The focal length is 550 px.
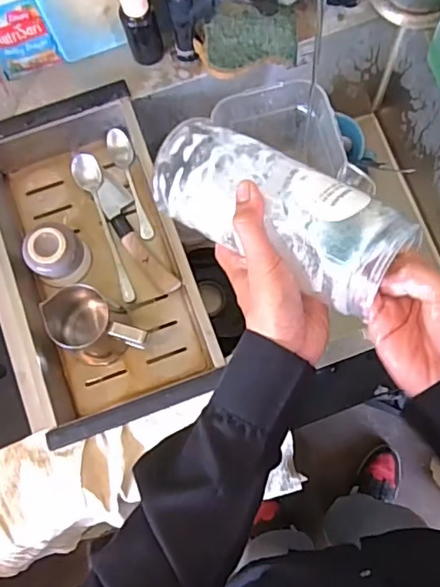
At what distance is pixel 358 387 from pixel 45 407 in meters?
0.336

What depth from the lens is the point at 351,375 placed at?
0.575 m

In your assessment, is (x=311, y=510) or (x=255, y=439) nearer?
(x=255, y=439)

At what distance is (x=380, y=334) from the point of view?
38.9cm

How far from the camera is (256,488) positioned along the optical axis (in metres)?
0.389

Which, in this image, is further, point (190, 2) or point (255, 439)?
point (190, 2)

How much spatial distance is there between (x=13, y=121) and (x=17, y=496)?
434 mm

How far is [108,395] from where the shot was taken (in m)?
0.638

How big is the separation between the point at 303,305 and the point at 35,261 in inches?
13.85

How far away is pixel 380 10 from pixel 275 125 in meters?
0.183

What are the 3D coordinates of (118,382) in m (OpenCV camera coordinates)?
(-0.116, 0.106, 0.638)

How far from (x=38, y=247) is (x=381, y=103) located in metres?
0.544

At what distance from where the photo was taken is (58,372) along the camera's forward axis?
2.080 feet

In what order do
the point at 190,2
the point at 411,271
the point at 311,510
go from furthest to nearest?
the point at 311,510 → the point at 190,2 → the point at 411,271

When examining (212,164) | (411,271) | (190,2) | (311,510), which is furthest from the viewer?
(311,510)

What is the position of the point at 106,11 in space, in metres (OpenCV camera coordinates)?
(-0.124, -0.312, 0.655)

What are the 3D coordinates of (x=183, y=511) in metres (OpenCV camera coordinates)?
(-0.024, 0.150, 0.367)

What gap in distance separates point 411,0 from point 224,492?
59.8cm

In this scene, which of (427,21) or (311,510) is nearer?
(427,21)

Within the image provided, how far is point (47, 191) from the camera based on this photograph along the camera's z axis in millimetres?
723

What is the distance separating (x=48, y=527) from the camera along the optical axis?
57.6 cm

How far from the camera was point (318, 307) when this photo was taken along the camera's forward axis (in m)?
0.439

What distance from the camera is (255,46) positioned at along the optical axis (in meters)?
0.663
